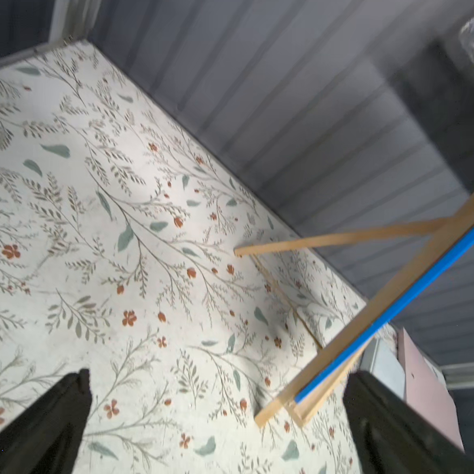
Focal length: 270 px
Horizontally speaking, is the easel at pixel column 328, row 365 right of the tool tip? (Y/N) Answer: Y.
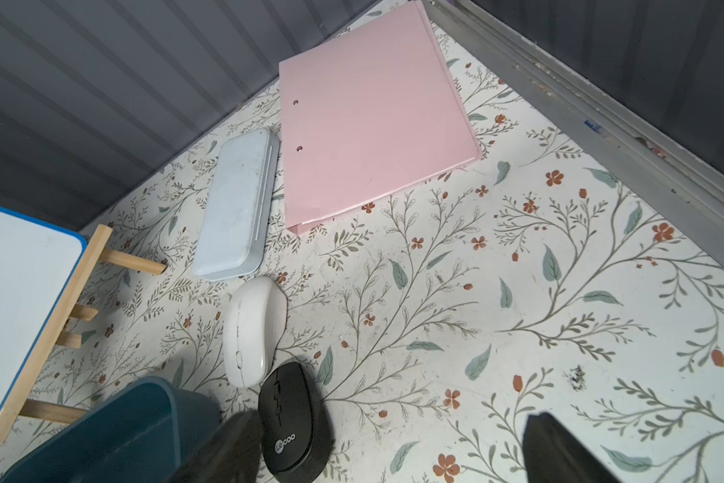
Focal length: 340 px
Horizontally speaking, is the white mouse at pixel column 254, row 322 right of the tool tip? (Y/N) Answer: N.
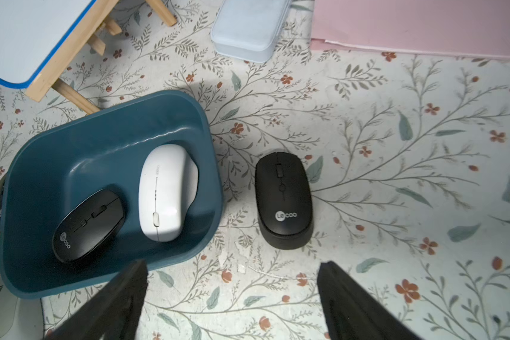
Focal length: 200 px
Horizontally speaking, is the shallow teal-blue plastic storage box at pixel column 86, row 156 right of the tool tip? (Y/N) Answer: N.
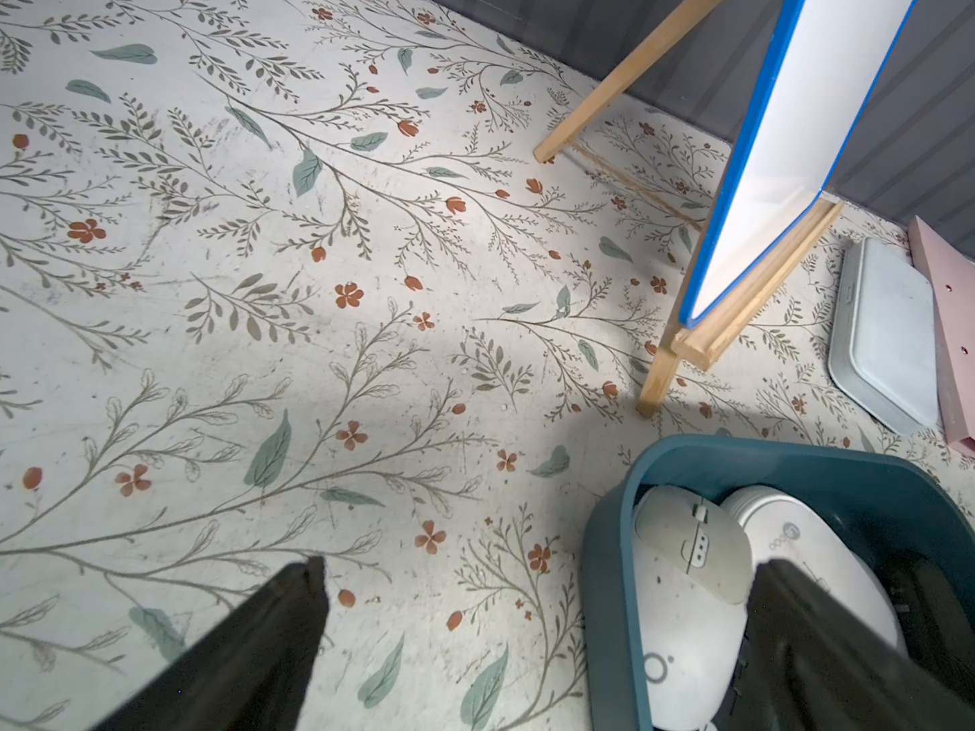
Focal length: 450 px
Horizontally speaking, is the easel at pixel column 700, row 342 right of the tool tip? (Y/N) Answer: Y.
